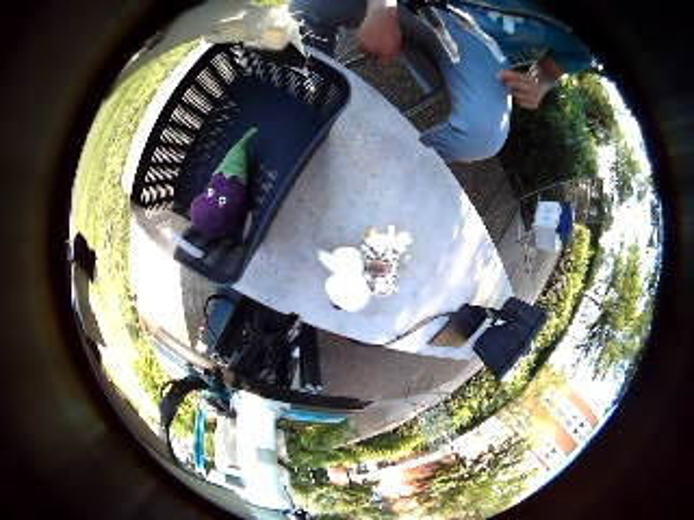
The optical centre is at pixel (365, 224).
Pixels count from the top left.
Pixel column 326, row 154 — depth? Report lengths in mm. No need to be exact. Use a full sentence.
Answer:
The depth of pixel column 326, row 154 is 310 millimetres.
How much more distant than pixel column 502, row 278 is pixel column 439, row 375? Report lengths in mm. No need to be exact. Use a full sentence.
Answer:
Behind pixel column 502, row 278, at a greater camera distance, sits pixel column 439, row 375, by 1182 millimetres.
What distance is pixel column 426, row 278 from the camera at? Report lengths in mm. No need to be exact. Use a full sentence.
Answer:
The distance from the camera to pixel column 426, row 278 is 490 millimetres.
